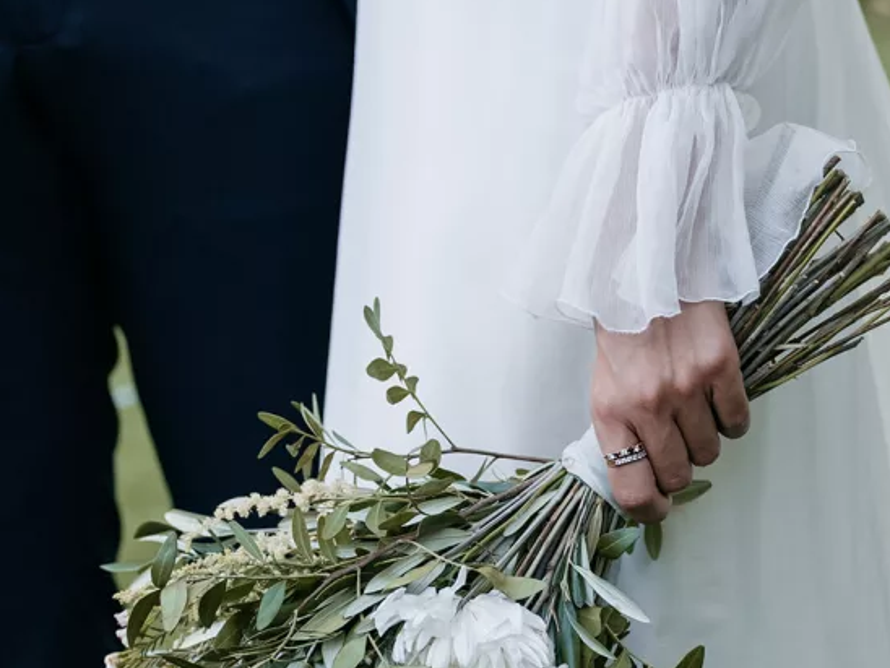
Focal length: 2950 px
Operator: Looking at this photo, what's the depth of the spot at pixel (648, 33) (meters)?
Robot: About 1.508 meters
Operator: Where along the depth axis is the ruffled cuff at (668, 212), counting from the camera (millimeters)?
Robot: About 1501 millimeters
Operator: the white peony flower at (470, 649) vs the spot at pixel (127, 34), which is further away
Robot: The spot at pixel (127, 34)
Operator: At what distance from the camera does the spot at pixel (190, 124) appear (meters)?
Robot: About 1.773 meters
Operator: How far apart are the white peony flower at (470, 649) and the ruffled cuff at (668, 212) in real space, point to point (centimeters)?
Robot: About 24.6 centimeters
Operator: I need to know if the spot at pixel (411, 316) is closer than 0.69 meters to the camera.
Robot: No
